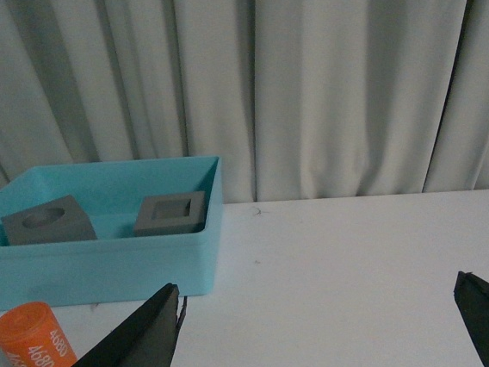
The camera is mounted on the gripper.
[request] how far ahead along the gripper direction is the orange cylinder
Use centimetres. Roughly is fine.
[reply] Around 13 centimeters forward.
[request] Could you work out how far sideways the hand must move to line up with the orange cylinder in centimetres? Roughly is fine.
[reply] Approximately 23 centimeters to the left.
